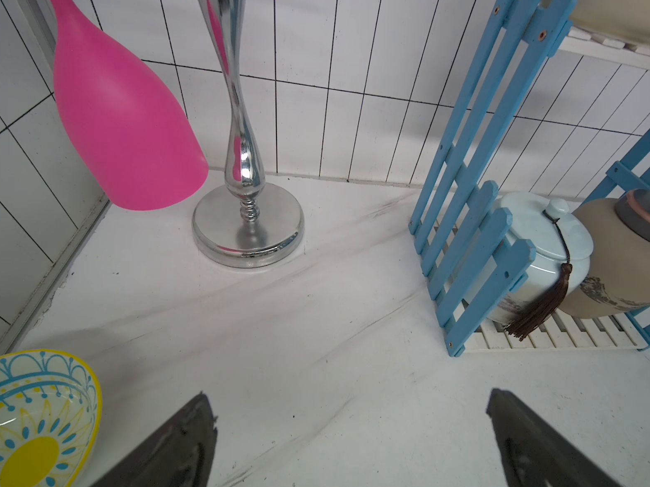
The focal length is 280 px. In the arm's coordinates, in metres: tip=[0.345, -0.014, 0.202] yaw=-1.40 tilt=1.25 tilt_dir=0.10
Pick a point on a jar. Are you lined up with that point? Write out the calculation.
Jar: pixel (645, 231)
Going straight down, the gripper lands at: (301, 481)
Gap right in the image: about 0.314 m
Gap up in the image: about 0.172 m
Image right, in the arm's axes = (cos(yaw), sin(yaw)) = (cos(-1.40), sin(-1.40)) = (0.170, -0.985)
Image up, in the arm's axes = (-sin(yaw), cos(yaw)) = (0.985, 0.170)
Move = gap right * image right + gap up * image up = 0.314 * (0.170, -0.985) + 0.172 * (0.985, 0.170) = (0.223, -0.280) m
Goal = tip + move = (0.345, -0.014) + (0.223, -0.280) = (0.568, -0.294) m
Distance to move = sqrt(0.223^2 + (-0.280)^2) = 0.358 m
Lined up (within 0.02 m)? 0.358 >= 0.02, so no
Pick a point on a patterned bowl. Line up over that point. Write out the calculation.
Patterned bowl: pixel (19, 407)
Going straight down, the gripper lands at: (301, 481)
Gap right in the image: about -0.227 m
Gap up in the image: about 0.040 m
Image right, in the arm's axes = (cos(yaw), sin(yaw)) = (cos(-1.40), sin(-1.40)) = (0.170, -0.985)
Image up, in the arm's axes = (-sin(yaw), cos(yaw)) = (0.985, 0.170)
Move = gap right * image right + gap up * image up = -0.227 * (0.170, -0.985) + 0.040 * (0.985, 0.170) = (0.001, 0.230) m
Goal = tip + move = (0.345, -0.014) + (0.001, 0.230) = (0.346, 0.216) m
Distance to move = sqrt(0.001^2 + 0.230^2) = 0.230 m
Lined up before the move (within 0.02 m)? 0.230 >= 0.02, so no
